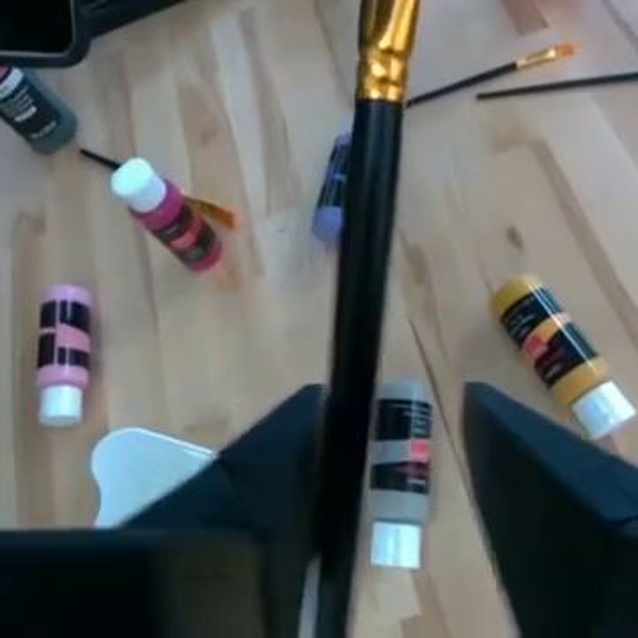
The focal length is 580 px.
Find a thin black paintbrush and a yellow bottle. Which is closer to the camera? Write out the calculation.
Thin black paintbrush: at (344, 442), depth ≈ 8.6 cm
Yellow bottle: at (557, 351), depth ≈ 31.7 cm
Comparison: 8.6 < 31.7
Closer to the camera: thin black paintbrush
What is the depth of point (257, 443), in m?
0.08
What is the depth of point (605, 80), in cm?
41.0
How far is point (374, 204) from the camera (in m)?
0.08
